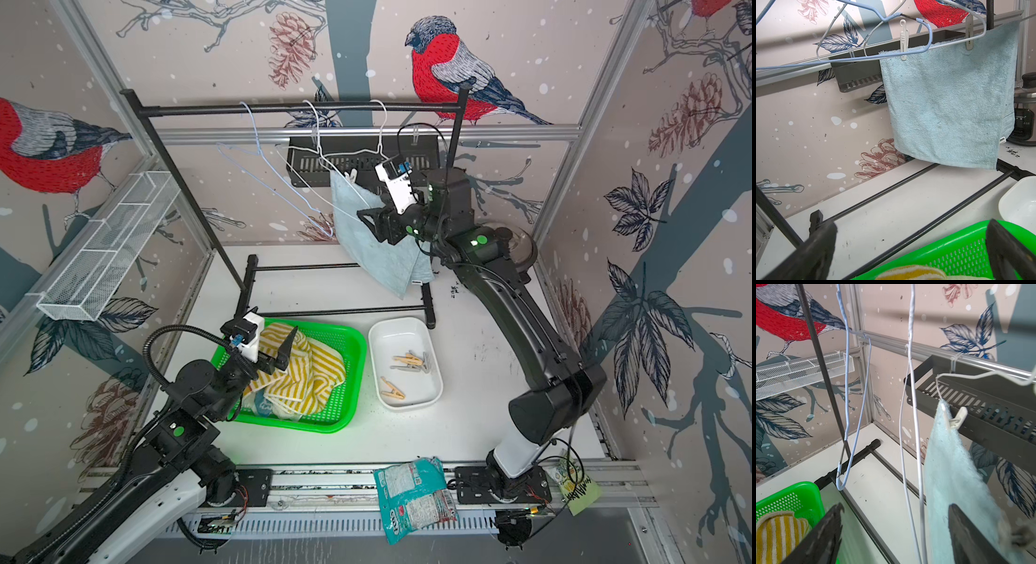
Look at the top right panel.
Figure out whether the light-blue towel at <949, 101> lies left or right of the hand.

Confirmed: right.

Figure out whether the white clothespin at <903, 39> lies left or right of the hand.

Confirmed: left.

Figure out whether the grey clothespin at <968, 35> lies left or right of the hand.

Confirmed: right.

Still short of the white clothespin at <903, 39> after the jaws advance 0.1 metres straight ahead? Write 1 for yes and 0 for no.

1

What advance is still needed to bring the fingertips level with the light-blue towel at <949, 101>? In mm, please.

331 millimetres.

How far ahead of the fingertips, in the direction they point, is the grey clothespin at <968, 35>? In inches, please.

Roughly 12.4 inches ahead of the tips.

